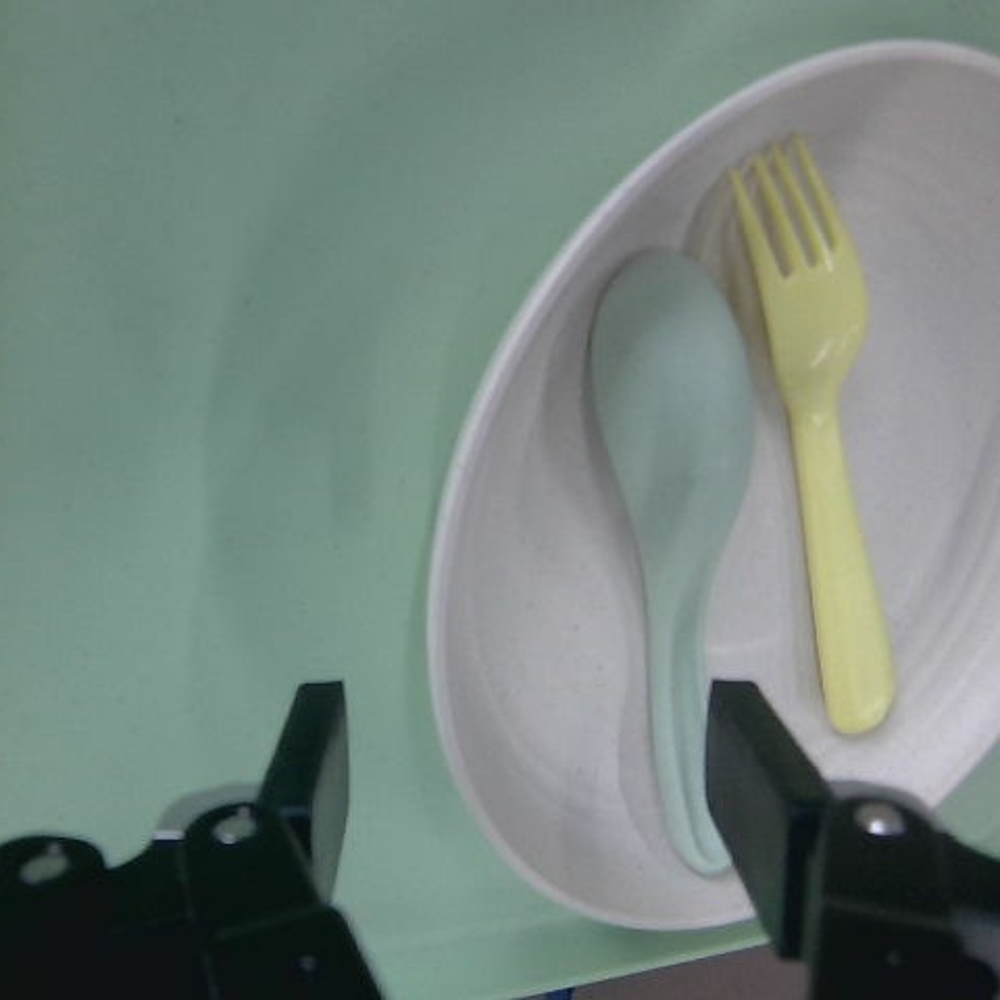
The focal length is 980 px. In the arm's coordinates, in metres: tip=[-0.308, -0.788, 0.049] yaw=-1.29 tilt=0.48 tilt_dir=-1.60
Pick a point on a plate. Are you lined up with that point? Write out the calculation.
Plate: pixel (967, 178)
Spot straight below the gripper: (448, 649)
Gap right in the picture ≈ 0.130 m
Gap up in the picture ≈ 0.082 m
Picture right, in the arm's axes = (cos(yaw), sin(yaw)) = (cos(-1.29), sin(-1.29)) = (0.277, -0.961)
Picture up, in the arm's axes = (-sin(yaw), cos(yaw)) = (0.961, 0.277)
Move = gap right × picture right + gap up × picture up = 0.130 × (0.277, -0.961) + 0.082 × (0.961, 0.277) = (0.115, -0.102) m
Goal = tip + move = (-0.308, -0.788) + (0.115, -0.102) = (-0.193, -0.890) m
Length of the move = √(0.115² + (-0.102)²) = 0.154 m
Lined up (within 0.02 m)? 0.154 ≥ 0.02, so no
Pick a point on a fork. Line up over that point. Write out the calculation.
Fork: pixel (801, 248)
Spot straight below the gripper: (448, 649)
Gap right in the picture ≈ 0.080 m
Gap up in the picture ≈ 0.069 m
Picture right, in the arm's axes = (cos(yaw), sin(yaw)) = (cos(-1.29), sin(-1.29)) = (0.277, -0.961)
Picture up, in the arm's axes = (-sin(yaw), cos(yaw)) = (0.961, 0.277)
Move = gap right × picture right + gap up × picture up = 0.080 × (0.277, -0.961) + 0.069 × (0.961, 0.277) = (0.088, -0.058) m
Goal = tip + move = (-0.308, -0.788) + (0.088, -0.058) = (-0.220, -0.846) m
Length of the move = √(0.088² + (-0.058)²) = 0.105 m
Already lined up (within 0.02 m)? 0.105 ≥ 0.02, so no
